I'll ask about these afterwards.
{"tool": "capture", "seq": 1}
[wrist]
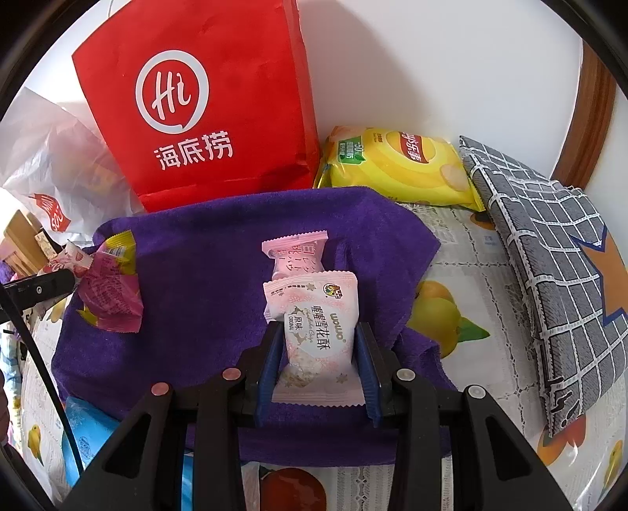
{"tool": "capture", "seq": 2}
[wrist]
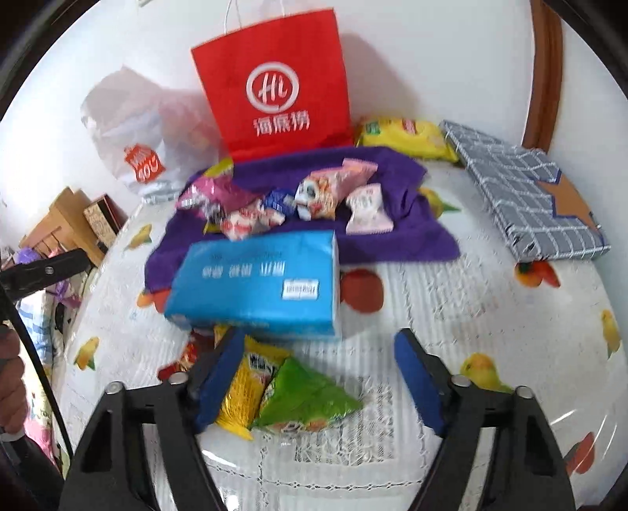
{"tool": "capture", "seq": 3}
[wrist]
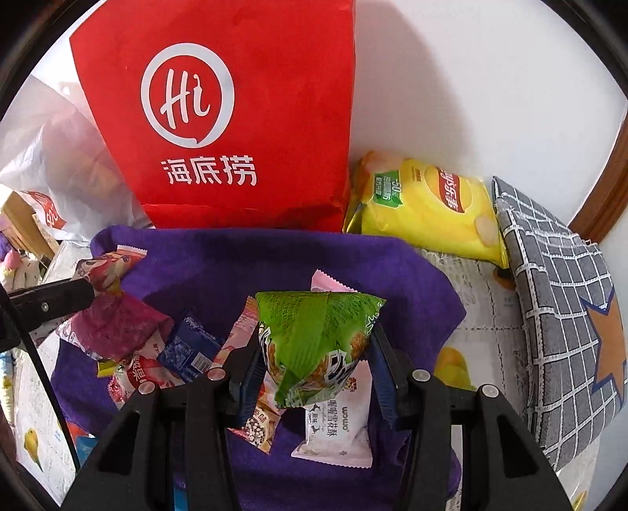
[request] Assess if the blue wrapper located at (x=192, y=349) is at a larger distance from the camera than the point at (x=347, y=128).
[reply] Yes
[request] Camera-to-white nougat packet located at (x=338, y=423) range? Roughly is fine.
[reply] The white nougat packet located at (x=338, y=423) sits about 13 centimetres away.
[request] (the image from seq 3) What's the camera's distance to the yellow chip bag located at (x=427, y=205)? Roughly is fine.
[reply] Its depth is about 21 centimetres.
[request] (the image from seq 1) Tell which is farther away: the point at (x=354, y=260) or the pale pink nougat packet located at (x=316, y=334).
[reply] The point at (x=354, y=260), I'd say.
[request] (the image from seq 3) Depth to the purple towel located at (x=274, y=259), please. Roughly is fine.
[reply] 21 centimetres from the camera.
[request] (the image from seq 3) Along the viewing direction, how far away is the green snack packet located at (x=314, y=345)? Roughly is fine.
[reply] Estimated at 9 centimetres.
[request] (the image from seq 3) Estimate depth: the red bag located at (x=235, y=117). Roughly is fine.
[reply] About 13 centimetres.
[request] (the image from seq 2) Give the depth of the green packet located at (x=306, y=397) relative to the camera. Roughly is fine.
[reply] Looks like 14 centimetres.
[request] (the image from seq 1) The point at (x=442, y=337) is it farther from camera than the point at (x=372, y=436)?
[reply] Yes
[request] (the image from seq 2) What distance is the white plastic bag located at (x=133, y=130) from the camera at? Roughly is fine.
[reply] Its depth is about 28 centimetres.
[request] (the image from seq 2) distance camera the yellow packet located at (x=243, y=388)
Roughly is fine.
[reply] That's 15 centimetres.
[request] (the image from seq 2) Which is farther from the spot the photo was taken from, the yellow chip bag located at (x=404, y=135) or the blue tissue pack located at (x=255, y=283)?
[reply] The yellow chip bag is further.
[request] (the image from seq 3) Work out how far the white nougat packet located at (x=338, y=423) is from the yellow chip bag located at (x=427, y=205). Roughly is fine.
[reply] Roughly 20 centimetres.
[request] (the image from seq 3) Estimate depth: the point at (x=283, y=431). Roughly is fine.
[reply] Somewhere near 14 centimetres.
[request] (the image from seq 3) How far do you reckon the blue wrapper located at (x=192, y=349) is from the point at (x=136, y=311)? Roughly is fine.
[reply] 7 centimetres or so.
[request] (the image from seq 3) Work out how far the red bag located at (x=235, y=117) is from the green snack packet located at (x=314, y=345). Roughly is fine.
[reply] Straight line: 14 centimetres.
